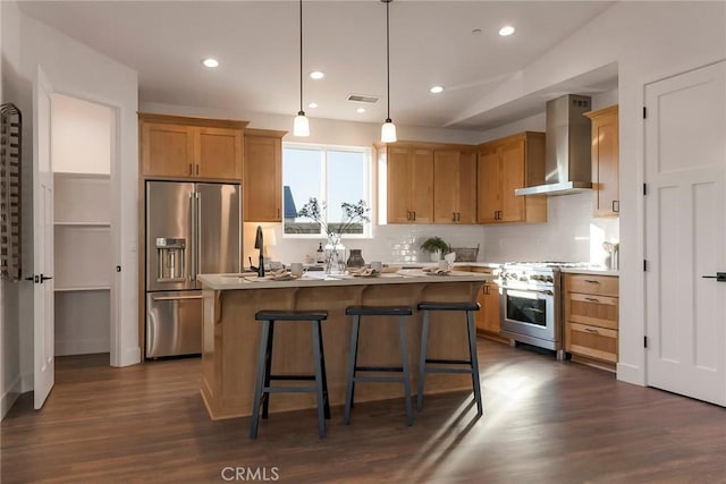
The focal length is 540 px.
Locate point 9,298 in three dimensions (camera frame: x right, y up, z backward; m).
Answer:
(-2.56, -0.41, -3.88)

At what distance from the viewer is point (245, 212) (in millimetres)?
6188

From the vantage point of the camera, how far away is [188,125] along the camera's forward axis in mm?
5516

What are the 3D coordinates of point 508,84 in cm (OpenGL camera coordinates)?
(164, 177, -603)

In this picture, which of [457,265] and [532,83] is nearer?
[532,83]

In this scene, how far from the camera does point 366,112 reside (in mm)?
6762

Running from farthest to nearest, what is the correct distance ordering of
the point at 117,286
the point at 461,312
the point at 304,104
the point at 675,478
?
the point at 304,104 > the point at 117,286 > the point at 461,312 > the point at 675,478

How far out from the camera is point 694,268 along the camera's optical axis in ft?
13.0

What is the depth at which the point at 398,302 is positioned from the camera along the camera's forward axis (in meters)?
3.90

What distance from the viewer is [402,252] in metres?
7.35

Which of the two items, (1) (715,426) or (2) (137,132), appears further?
(2) (137,132)

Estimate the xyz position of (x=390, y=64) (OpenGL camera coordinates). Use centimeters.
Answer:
(28, 180, -541)

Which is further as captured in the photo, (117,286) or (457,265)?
(457,265)

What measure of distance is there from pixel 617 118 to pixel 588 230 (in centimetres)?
132

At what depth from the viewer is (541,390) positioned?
418 cm

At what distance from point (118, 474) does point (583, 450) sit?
2.44 m

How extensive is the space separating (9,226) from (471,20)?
3.97 meters

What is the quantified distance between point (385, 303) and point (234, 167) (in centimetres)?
269

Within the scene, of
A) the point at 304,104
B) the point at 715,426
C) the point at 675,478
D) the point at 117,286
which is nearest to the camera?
the point at 675,478

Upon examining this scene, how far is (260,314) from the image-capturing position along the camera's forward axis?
323cm

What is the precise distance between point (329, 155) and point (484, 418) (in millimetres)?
4499

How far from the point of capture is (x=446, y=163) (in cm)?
721

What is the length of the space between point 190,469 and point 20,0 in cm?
355
